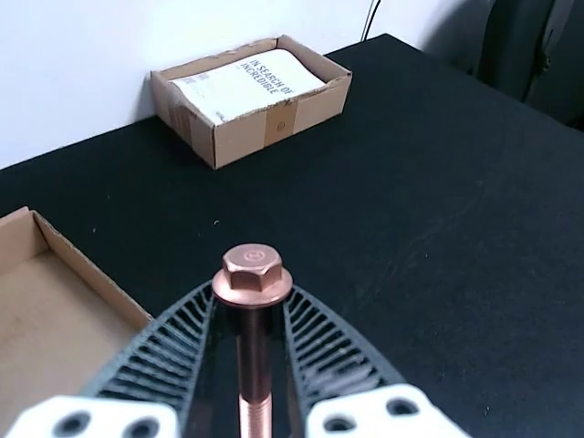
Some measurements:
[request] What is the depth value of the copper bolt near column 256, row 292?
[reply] I'd estimate 10.2 centimeters.
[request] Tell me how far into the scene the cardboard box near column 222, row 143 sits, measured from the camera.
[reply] 36.8 centimeters.
